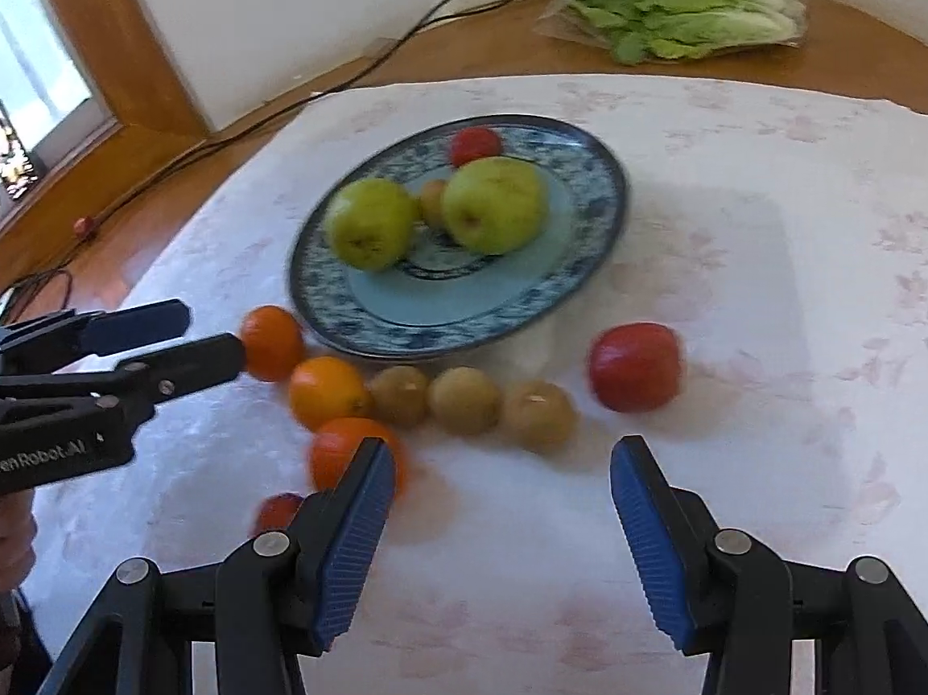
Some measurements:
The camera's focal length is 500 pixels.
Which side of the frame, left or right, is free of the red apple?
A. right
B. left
B.
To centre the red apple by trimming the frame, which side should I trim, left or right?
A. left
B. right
A.
